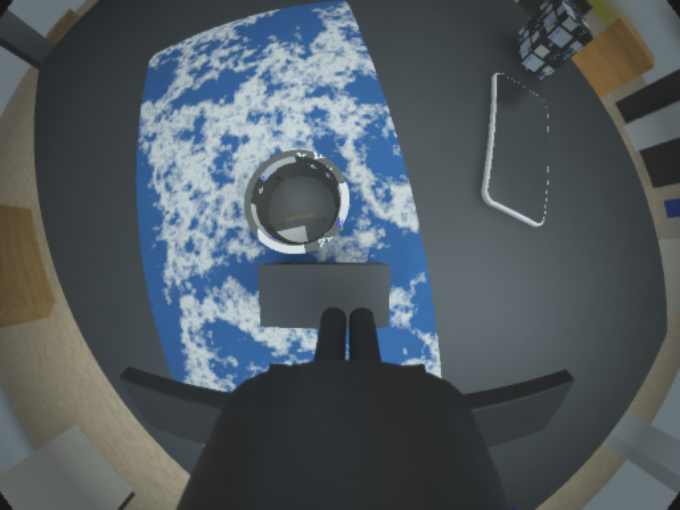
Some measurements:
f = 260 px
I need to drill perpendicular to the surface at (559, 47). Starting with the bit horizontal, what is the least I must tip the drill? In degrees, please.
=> 0
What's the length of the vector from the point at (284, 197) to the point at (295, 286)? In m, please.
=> 0.068
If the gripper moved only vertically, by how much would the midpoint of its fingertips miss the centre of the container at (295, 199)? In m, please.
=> 0.066
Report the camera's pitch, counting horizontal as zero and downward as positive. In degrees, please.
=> 89
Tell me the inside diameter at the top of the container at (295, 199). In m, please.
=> 0.054
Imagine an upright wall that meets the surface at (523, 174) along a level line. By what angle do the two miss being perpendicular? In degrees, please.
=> 0
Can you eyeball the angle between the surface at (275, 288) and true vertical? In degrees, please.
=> 90
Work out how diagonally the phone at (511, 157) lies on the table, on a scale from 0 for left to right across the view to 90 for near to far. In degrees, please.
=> 73
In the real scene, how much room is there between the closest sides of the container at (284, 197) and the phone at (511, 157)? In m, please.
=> 0.112
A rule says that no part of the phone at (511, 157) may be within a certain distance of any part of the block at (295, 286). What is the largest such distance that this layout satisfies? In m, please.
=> 0.102
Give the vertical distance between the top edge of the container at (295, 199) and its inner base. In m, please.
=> 0.029
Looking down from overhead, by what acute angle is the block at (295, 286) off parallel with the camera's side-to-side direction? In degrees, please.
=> 0
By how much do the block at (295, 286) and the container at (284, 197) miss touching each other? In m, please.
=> 0.006
